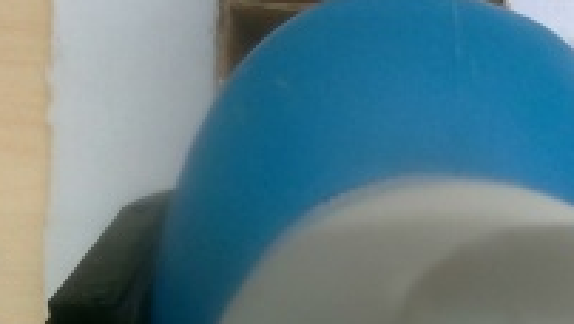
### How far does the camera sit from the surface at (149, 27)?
37.4 centimetres

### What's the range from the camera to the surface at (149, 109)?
37.7 centimetres

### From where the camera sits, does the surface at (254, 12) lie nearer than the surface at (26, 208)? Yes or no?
yes

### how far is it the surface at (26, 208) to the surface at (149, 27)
14.1 centimetres

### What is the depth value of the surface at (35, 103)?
38.9 centimetres

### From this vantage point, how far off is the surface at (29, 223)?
39.5 centimetres

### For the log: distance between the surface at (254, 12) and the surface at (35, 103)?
22.7 centimetres

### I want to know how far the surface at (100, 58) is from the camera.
37.6 centimetres

